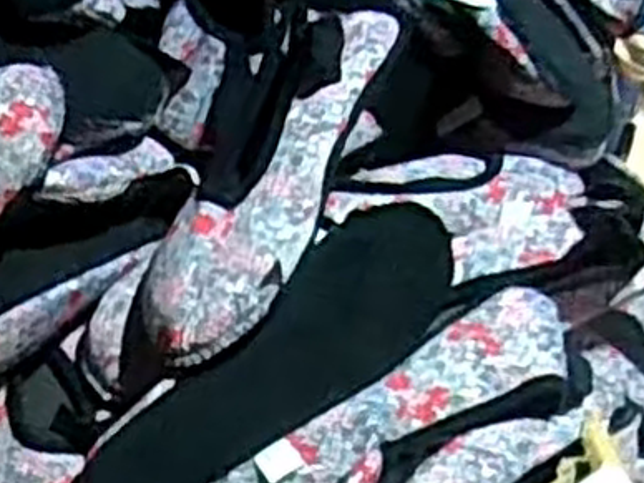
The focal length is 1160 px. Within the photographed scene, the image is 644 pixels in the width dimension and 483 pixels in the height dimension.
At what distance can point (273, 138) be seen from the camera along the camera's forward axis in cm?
68.3

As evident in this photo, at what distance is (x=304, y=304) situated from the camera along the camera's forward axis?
67.0 centimetres

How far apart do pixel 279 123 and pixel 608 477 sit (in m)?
0.271

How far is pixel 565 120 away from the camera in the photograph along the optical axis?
32.49 inches

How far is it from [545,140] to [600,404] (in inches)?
8.45

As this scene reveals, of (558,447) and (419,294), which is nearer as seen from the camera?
(558,447)

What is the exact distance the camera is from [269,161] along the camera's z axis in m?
0.671

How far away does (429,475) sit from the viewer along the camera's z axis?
60.1 cm

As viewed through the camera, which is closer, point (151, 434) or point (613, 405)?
point (151, 434)

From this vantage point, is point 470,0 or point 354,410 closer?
point 354,410

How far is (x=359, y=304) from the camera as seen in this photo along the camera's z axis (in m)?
0.695

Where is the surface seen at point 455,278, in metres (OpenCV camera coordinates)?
(0.083, 0.023, 0.734)

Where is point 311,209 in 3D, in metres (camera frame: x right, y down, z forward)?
(-0.006, -0.018, 0.664)

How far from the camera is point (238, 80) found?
2.343ft

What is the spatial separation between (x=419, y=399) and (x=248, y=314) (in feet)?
0.343

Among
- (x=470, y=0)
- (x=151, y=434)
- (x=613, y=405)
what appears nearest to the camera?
(x=151, y=434)

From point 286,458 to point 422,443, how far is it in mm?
74

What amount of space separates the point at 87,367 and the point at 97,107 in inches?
6.08

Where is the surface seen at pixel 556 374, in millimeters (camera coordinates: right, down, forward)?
(127, 72, 640)

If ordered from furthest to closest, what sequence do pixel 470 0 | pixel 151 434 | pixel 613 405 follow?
pixel 470 0 → pixel 613 405 → pixel 151 434

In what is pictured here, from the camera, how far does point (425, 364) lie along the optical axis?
0.649m

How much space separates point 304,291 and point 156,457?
126mm

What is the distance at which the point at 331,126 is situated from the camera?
2.239 feet
